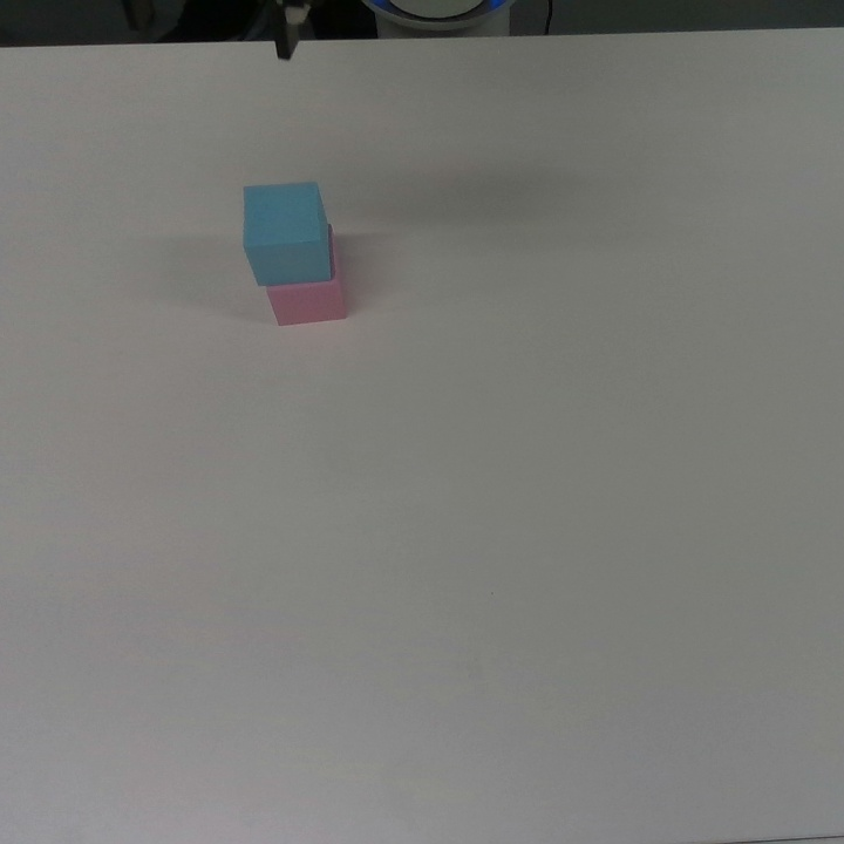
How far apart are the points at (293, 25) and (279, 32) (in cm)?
0.9
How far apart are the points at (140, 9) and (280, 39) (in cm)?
9.0
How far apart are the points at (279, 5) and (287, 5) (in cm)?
0.7
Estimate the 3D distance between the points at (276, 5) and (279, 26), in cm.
1.3
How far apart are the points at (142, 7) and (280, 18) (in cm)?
9.5
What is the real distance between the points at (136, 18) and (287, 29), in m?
0.094
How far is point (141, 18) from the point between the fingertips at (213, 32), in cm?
4.3
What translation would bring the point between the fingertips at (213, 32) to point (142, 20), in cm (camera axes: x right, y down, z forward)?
-4.3, -0.7, -0.1
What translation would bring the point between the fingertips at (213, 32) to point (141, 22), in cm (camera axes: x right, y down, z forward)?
-4.3, -0.5, -0.3
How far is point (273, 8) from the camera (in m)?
0.592
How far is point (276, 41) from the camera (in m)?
0.611
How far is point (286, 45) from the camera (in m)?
0.617
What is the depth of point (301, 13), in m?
0.609
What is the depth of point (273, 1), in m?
0.587
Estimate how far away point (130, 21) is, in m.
0.619
